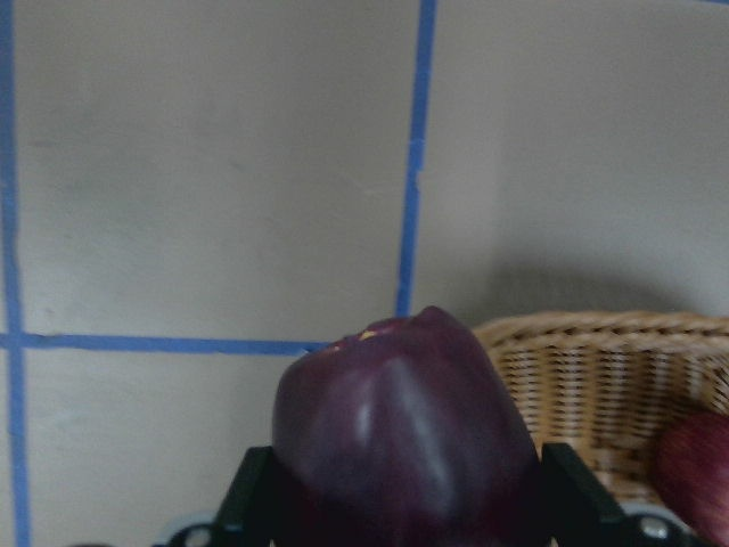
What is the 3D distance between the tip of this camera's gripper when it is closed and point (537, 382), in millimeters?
206

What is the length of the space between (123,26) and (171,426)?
0.242 m

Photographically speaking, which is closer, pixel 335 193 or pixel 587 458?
pixel 335 193

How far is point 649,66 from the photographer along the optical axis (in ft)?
1.076

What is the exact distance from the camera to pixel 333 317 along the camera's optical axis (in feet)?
1.104

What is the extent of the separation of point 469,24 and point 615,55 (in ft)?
0.309

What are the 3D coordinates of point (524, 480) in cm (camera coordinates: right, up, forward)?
(4.0, -5.5, 13.9)

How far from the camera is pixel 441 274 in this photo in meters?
0.338

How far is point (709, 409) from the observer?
36.0cm

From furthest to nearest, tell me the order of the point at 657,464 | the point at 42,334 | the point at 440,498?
the point at 657,464, the point at 42,334, the point at 440,498

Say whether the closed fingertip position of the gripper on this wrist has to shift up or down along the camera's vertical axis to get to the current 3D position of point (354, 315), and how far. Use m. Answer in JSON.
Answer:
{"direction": "up", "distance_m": 0.031}

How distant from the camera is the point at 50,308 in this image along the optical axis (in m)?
0.318

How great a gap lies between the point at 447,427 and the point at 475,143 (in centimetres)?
23.1

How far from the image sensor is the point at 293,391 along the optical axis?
0.150 metres

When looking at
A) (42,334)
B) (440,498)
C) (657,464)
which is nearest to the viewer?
(440,498)

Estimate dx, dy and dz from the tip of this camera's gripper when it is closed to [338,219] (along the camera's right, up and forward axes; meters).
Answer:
(-0.031, 0.091, 0.166)

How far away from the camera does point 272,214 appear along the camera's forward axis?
0.321m

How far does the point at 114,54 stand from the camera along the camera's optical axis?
0.296 m

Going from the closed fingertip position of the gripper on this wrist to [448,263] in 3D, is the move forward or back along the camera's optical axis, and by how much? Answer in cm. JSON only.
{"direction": "forward", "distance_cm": 17.8}

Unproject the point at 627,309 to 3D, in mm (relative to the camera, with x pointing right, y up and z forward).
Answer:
(173, -27, 356)

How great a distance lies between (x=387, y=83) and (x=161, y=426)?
0.847 ft

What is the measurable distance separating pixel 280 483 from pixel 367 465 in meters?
0.027

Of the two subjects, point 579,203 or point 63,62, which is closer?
point 63,62

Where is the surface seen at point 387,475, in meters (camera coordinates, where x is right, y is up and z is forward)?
(0.004, -0.051, 0.130)

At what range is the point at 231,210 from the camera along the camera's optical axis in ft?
1.045

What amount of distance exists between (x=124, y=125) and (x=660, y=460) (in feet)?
1.290

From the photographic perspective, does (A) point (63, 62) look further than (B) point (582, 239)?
No
